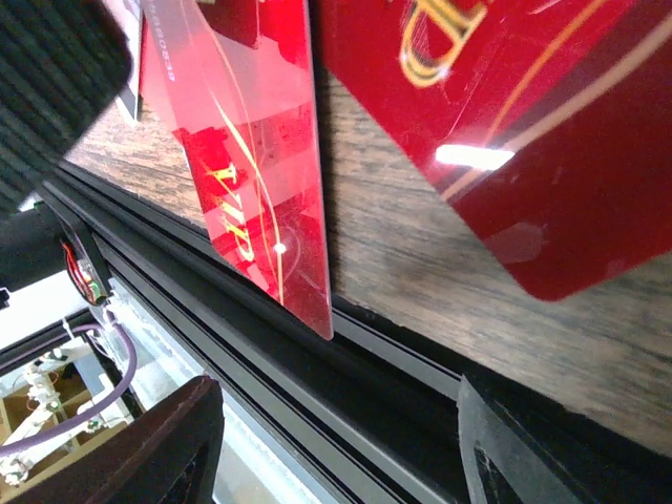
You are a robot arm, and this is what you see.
Prompt: depth check: the point at (84,194) beyond the point at (351,268)?
(a) Yes
(b) No
Response: (a)

Prompt: Which is nearer to the camera, would you say: the point at (486,405) or the point at (496,266)?
(a) the point at (486,405)
(b) the point at (496,266)
Response: (b)

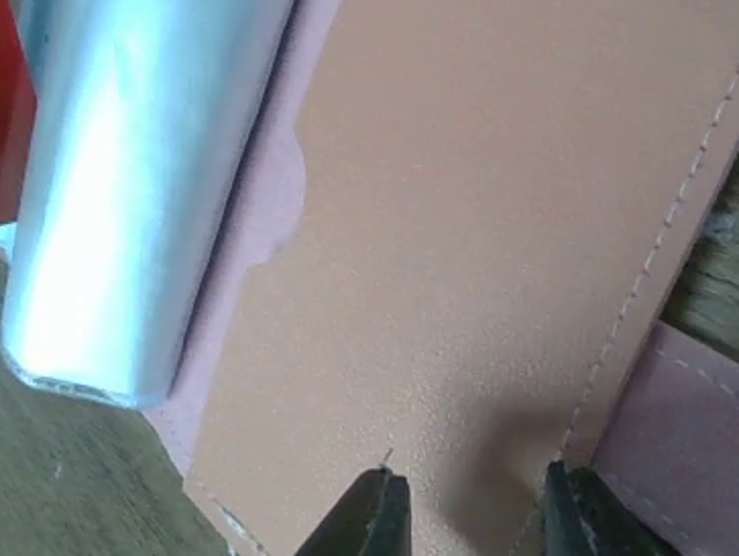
Prompt: depth check: the point at (583,104) beyond the point at (145,137)?
(a) No
(b) Yes
Response: (a)

Prompt: Which is nearer to the camera, would you say: the point at (3,536) or the point at (347,367)?
(a) the point at (347,367)
(b) the point at (3,536)
Response: (a)

